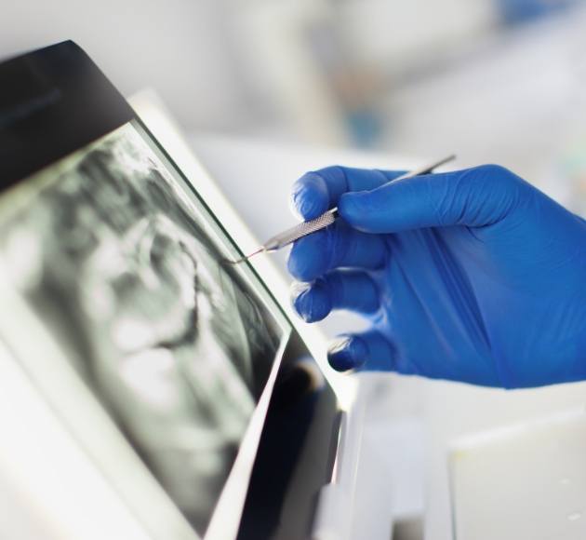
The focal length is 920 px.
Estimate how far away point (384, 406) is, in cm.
54.7
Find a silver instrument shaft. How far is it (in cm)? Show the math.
Position in the image: (326, 217)
Edges: (235, 263), (455, 155)
Apparent size = √((455 − 235)² + (263 − 155)²) = 245 px
Real size ≈ 10.0 cm
Distance = focal length × real size ÷ apparent size = 920 × 10.0 ÷ 245 = 37.6 cm
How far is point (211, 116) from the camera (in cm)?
50.4
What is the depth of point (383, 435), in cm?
53.0
